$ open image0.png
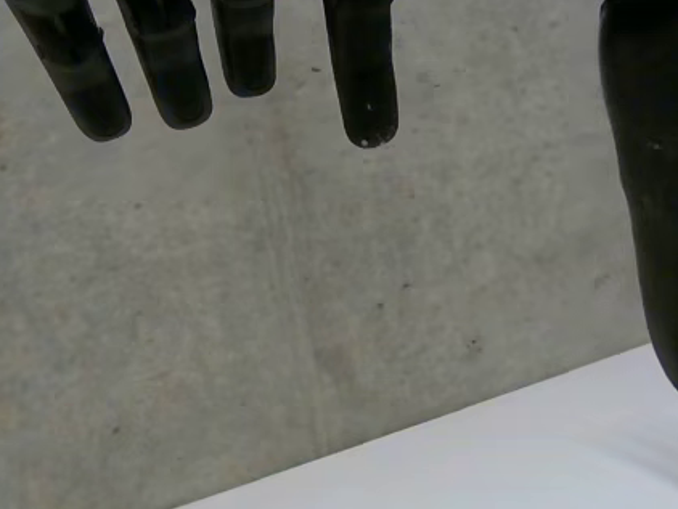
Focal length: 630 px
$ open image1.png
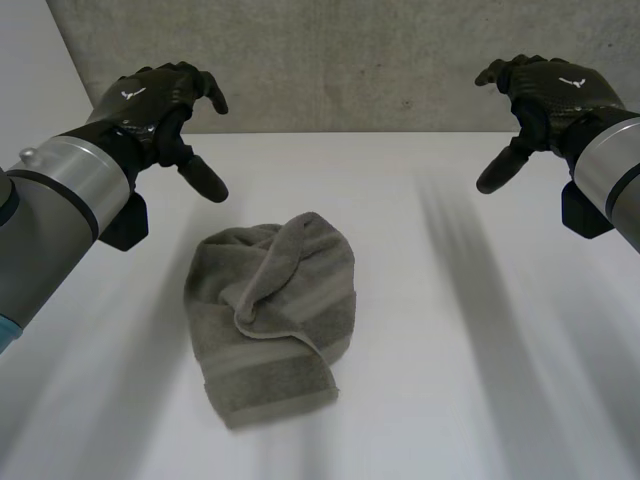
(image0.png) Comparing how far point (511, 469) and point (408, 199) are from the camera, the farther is point (408, 199).
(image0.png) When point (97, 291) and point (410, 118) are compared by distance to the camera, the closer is point (97, 291).
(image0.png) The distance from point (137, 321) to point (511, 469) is 40.3 centimeters.
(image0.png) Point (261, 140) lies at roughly 67.7 centimeters from the camera.
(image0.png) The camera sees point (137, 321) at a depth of 64.3 centimeters.
